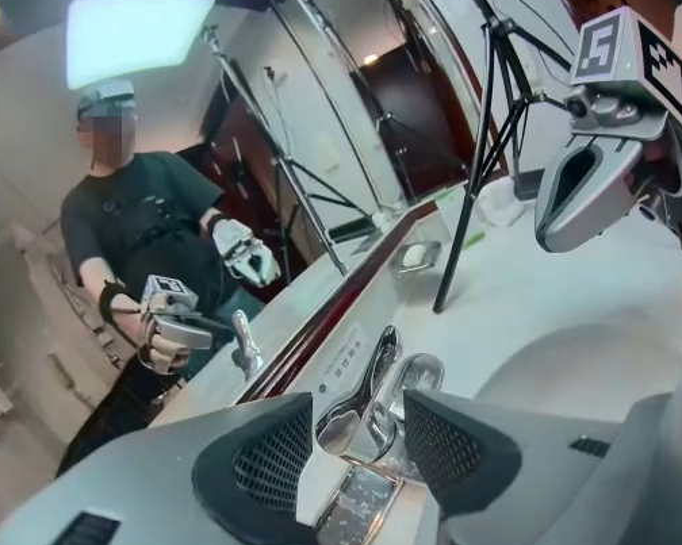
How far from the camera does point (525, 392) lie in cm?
15.0

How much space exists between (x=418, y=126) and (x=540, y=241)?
698mm

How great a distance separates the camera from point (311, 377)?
0.23 m

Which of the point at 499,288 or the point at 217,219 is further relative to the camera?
the point at 217,219

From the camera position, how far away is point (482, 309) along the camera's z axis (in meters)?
0.28

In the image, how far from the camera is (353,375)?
0.912ft

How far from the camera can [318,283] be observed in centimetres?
71.5

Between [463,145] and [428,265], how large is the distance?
0.57m

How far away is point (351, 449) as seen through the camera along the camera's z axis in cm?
11.9

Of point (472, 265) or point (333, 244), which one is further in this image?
point (333, 244)

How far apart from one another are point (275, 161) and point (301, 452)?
66.8cm

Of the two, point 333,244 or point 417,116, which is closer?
point 417,116

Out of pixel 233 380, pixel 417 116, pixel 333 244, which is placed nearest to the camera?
pixel 233 380

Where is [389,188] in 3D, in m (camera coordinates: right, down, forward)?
(0.183, -0.331, 0.761)

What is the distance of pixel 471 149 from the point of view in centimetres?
57.3

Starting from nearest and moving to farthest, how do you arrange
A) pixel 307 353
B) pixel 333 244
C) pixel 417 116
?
pixel 307 353 < pixel 417 116 < pixel 333 244

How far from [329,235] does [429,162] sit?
0.61 meters

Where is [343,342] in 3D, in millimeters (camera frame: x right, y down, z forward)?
(2, 98, 273)

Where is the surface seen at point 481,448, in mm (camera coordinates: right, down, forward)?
(50, 64, 49)

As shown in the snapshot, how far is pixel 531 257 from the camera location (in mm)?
308

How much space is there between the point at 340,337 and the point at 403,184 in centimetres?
67.4

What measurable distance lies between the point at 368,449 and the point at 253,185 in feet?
5.85

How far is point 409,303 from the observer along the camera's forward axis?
38.8 cm
